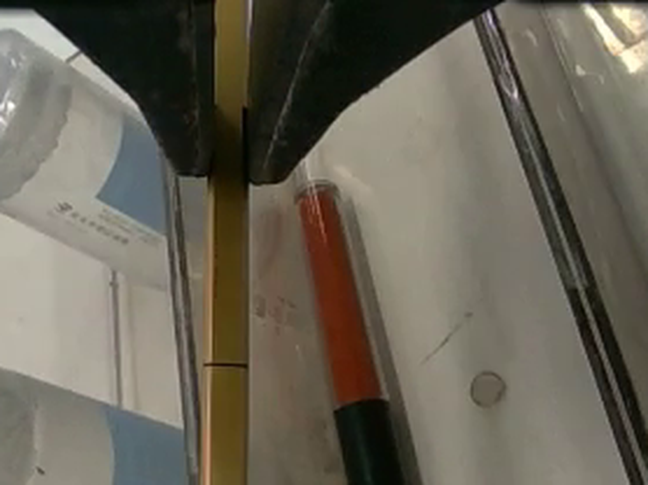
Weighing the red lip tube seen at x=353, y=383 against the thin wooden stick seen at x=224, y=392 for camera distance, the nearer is the thin wooden stick.
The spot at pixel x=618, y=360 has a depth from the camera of 0.20 m.
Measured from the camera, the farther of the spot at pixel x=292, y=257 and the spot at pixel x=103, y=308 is the spot at pixel x=103, y=308.
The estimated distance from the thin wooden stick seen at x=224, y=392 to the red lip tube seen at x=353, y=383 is 0.09 m.
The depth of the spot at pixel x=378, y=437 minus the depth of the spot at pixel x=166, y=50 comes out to 0.12 m.
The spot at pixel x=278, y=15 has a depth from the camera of 0.11 m.
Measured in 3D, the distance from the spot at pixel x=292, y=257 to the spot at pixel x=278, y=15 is 0.14 m.
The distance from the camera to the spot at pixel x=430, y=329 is 0.23 m.
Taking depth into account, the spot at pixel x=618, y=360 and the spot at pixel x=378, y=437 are 0.05 m apart.
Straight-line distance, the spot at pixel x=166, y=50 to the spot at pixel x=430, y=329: 0.15 m.
